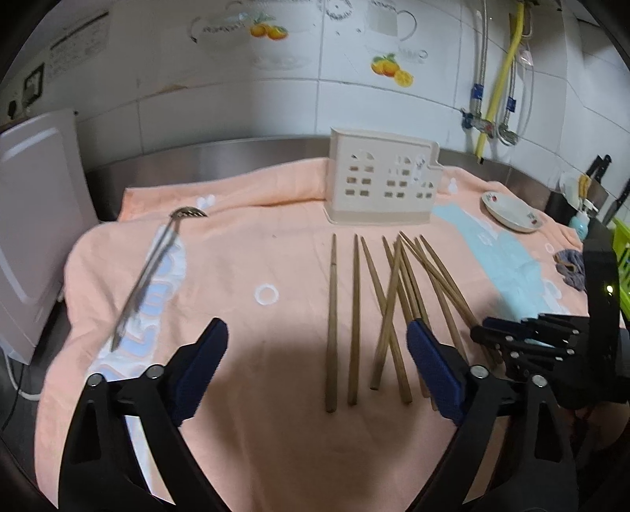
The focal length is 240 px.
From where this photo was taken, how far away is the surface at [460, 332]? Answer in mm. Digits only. 218
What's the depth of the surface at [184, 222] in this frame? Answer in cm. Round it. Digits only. 31
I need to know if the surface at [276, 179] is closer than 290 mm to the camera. No
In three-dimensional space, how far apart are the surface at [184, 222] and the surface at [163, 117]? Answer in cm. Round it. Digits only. 21
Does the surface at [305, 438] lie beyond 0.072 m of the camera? Yes
